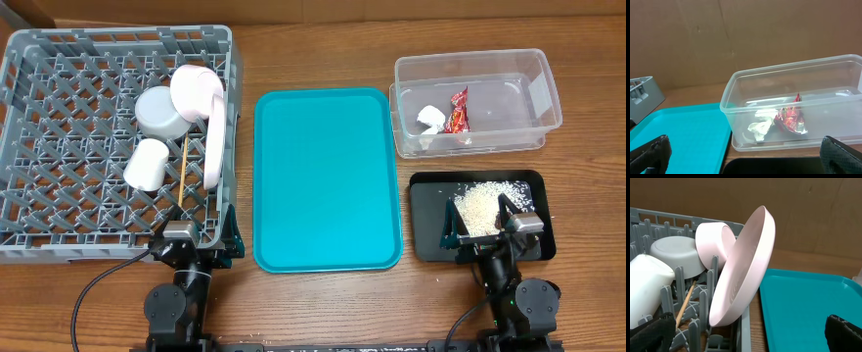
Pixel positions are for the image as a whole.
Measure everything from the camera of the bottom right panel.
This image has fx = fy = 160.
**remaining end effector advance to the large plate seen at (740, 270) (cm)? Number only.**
17.6

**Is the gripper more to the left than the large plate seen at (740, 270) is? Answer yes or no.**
no

